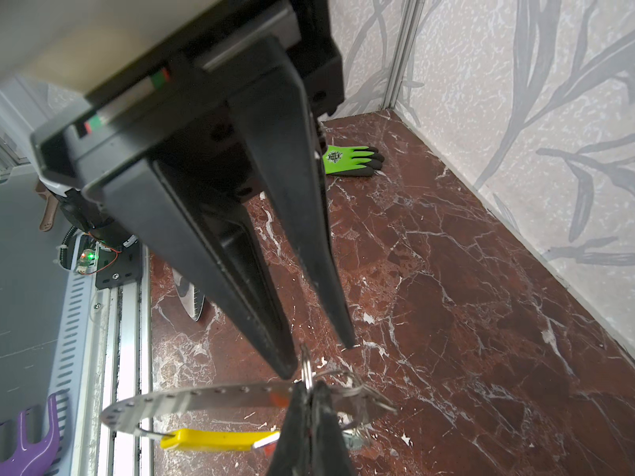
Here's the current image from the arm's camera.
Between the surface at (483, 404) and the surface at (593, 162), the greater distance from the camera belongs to the surface at (593, 162).
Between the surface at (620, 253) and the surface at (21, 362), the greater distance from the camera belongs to the surface at (620, 253).
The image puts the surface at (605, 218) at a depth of 468 millimeters.
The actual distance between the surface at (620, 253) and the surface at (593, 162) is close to 148 millimeters.
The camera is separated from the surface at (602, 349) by 446 millimeters.
